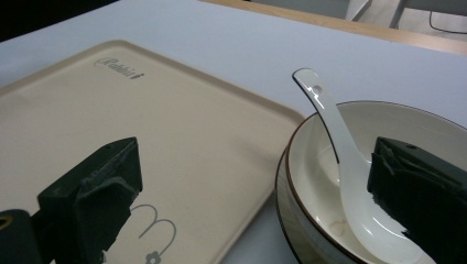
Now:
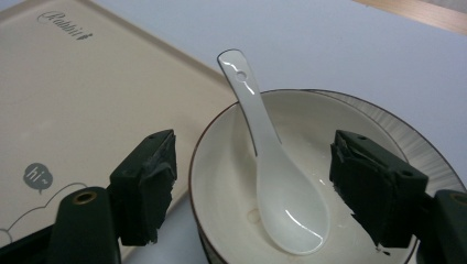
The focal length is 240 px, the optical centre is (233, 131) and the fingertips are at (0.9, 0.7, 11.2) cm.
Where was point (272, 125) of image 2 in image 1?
[349, 133]
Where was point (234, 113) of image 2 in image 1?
[311, 124]
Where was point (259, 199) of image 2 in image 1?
[345, 208]
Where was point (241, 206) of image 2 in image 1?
[322, 219]
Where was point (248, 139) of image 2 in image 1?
[321, 149]
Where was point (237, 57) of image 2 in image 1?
[310, 74]
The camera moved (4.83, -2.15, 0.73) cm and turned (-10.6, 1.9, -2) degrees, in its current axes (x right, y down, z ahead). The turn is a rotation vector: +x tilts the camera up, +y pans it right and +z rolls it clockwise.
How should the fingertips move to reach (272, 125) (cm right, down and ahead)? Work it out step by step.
Same point in image 1: (349, 133)
Lens distortion: small
Without the rotation = (349, 133) rotated by (10.6, -1.9, 2) degrees = (342, 92)
Disparity in x = 342 - 272 = 70 px
Pixels from centre = 342 - 233 = 109 px
Depth = (focal length * move right - pixels from centre * move ahead) / disparity = (240 * 4.83 - 109 * 0.73) / 70 = (1159.2 - 79.57) / 70 = 1079.63 / 70 = 15.4 cm
Right of the camera = (x - centre x) * depth / focal length = (272 - 233) * 15.4 / 240 = 2.5 cm
Down from the camera = (y - centre y) * depth / focal length = (125 - 131) * 15.4 / 240 = -0.4 cm
Offset = (right, down, depth) - fingertips = (2.5, -0.4, 15.4) - (0.9, 0.7, 11.2) = (1.6, -1.1, 4.2) cm
Between the fingers? no
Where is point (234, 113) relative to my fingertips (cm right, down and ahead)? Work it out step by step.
Same point in image 1: (311, 124)
Lens distortion: small
Without the rotation = (311, 124) rotated by (10.6, -1.9, 2) degrees = (305, 82)
Disparity in x = 305 - 234 = 71 px
Pixels from centre = 305 - 233 = 72 px
Depth = (focal length * move right - pixels from centre * move ahead) / disparity = (240 * 4.83 - 72 * 0.73) / 71 = (1159.2 - 52.56) / 71 = 1106.64 / 71 = 15.6 cm
Right of the camera = (x - centre x) * depth / focal length = (234 - 233) * 15.6 / 240 = 0.1 cm
Down from the camera = (y - centre y) * depth / focal length = (113 - 131) * 15.6 / 240 = -1.2 cm
Offset = (right, down, depth) - fingertips = (0.1, -1.2, 15.6) - (0.9, 0.7, 11.2) = (-0.8, -1.9, 4.4) cm
Between the fingers? no
